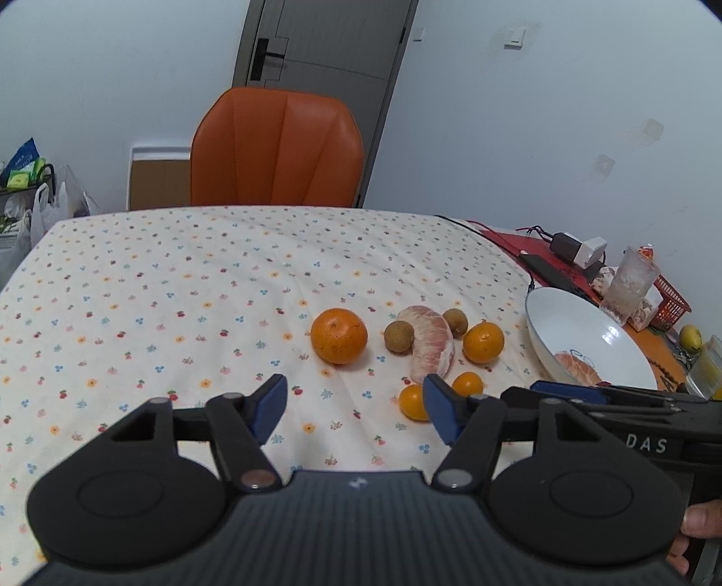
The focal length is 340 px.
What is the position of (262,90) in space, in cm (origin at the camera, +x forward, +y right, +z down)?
(81.1, -27.6, -61.2)

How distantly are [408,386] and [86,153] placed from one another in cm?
192.2

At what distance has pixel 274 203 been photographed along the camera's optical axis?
37.29 inches

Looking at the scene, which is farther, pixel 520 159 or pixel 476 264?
pixel 520 159

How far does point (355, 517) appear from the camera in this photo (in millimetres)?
49

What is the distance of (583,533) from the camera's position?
1.45 inches

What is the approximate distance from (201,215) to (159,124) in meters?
1.435

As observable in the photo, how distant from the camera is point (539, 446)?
66 millimetres

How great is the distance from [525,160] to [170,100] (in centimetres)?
162.1

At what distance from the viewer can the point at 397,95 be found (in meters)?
1.629

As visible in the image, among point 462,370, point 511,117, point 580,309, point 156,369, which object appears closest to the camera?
point 156,369

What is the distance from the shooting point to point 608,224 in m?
0.736

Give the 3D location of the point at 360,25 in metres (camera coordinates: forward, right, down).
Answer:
(1.353, 0.016, -1.478)

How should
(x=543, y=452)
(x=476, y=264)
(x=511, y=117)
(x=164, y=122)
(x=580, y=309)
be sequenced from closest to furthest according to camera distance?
(x=543, y=452) < (x=580, y=309) < (x=476, y=264) < (x=511, y=117) < (x=164, y=122)

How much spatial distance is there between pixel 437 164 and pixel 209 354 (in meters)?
1.429

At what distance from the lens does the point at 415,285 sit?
0.386m

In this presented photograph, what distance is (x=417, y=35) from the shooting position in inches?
54.55

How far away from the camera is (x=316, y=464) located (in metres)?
0.185

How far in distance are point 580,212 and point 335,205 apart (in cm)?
73.4

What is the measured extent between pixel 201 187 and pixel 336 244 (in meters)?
0.567

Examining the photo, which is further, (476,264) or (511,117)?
(511,117)

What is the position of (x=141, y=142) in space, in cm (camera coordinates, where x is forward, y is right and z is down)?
(132.1, -110.7, -81.7)

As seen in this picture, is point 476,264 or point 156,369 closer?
point 156,369
